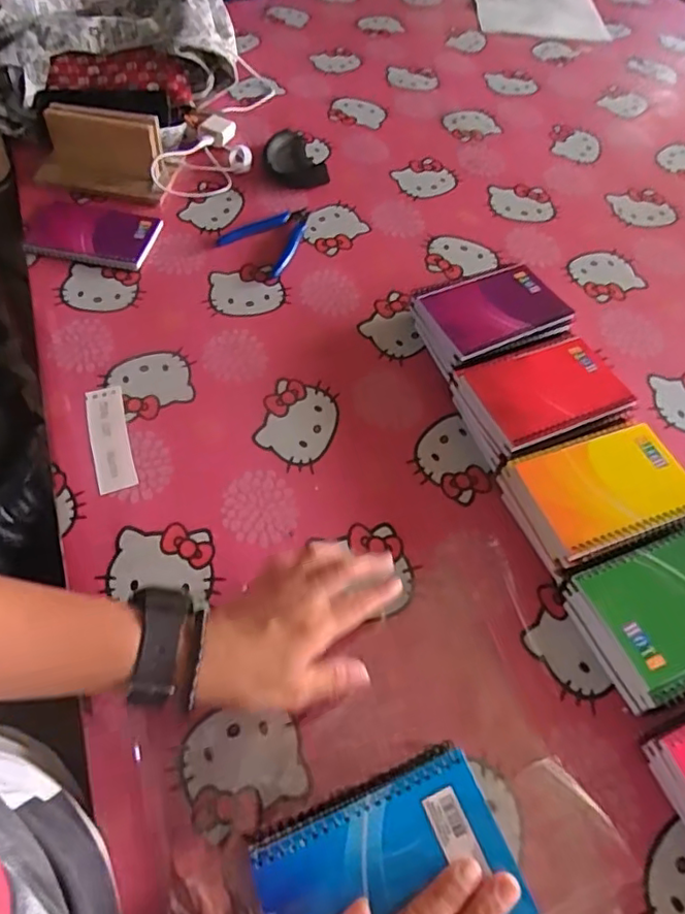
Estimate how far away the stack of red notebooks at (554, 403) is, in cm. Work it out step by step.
Edges: (468, 432), (613, 369)
Actual size parallel to the image plane ≈ 14.3 cm
Size in pixels = sqrt((613 - 468)^2 + (432 - 369)^2) = 158 px
Focal length ≈ 600 px
Distance from the camera = focal length * actual size / size in pixels = 600 * 14.3 / 158 = 54.3 cm
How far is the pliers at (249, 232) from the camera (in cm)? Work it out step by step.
Edges: (308, 214), (268, 278)
Actual size parallel to the image plane ≈ 8.7 cm
Size in pixels = sqrt((308 - 268)^2 + (278 - 214)^2) = 75 px
Distance from the camera = focal length * actual size / size in pixels = 600 * 8.7 / 75 = 69.6 cm
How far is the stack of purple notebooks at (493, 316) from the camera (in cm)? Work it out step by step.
Edges: (424, 346), (553, 292)
Actual size parallel to the image plane ≈ 14.0 cm
Size in pixels = sqrt((553 - 424)^2 + (346 - 292)^2) = 140 px
Distance from the camera = focal length * actual size / size in pixels = 600 * 14.0 / 140 = 60.0 cm
